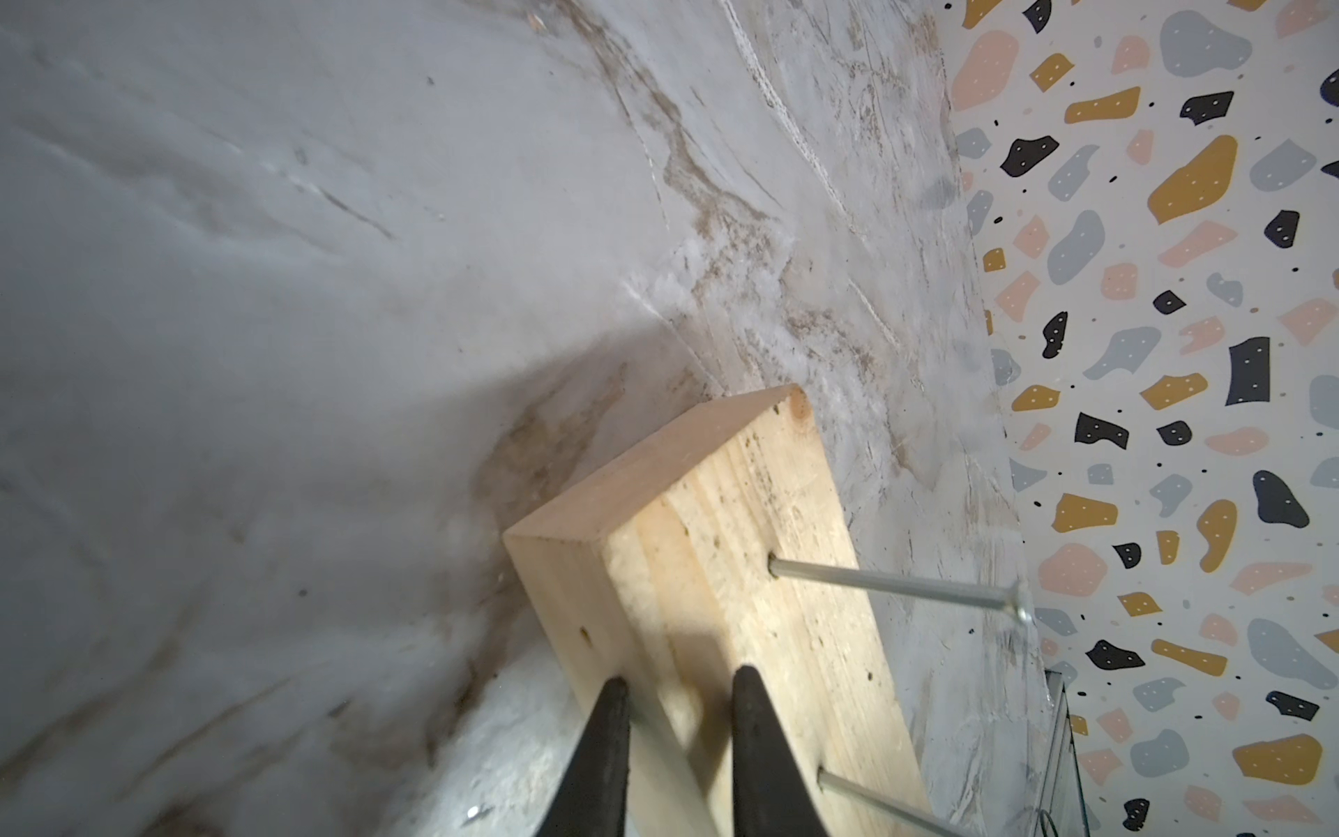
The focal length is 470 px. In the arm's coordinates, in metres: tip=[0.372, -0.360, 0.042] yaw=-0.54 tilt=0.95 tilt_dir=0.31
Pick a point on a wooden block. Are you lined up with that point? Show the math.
Wooden block: pixel (657, 597)
Where the gripper would land if lowered straight down: (662, 702)
Error right in the picture ≈ -0.013 m
Error up in the picture ≈ 0.021 m
Picture right, in the arm's axes = (cos(yaw), sin(yaw)) = (cos(-0.54), sin(-0.54)) = (0.858, -0.514)
Picture up, in the arm's axes = (-sin(yaw), cos(yaw)) = (0.514, 0.858)
Move = error right × picture right + error up × picture up = -0.013 × (0.858, -0.514) + 0.021 × (0.514, 0.858) = (0.000, 0.025) m
Target = tip + move = (0.372, -0.360) + (0.000, 0.025) = (0.372, -0.335) m
Distance to move = √(0.000² + 0.025²) = 0.025 m
Lined up (within 0.02 m)? 0.025 ≥ 0.02, so no
